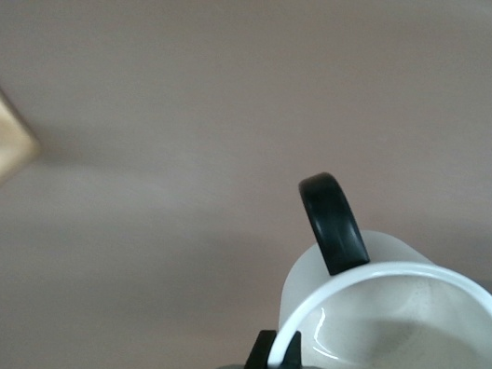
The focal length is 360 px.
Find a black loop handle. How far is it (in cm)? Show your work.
Position in the image: (331, 218)
Endpoints: (315, 175), (350, 267)
Size in pixels = sqrt((350 - 315)^2 + (267 - 175)^2) = 98 px
Actual size: about 3.7 cm
Distance from the camera = focal length * actual size / size in pixels = 360 * 3.7 / 98 = 13.6 cm
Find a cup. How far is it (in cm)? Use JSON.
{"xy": [383, 316], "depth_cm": 20.8}
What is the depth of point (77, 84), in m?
0.408
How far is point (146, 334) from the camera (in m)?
0.417
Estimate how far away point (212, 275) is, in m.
0.412
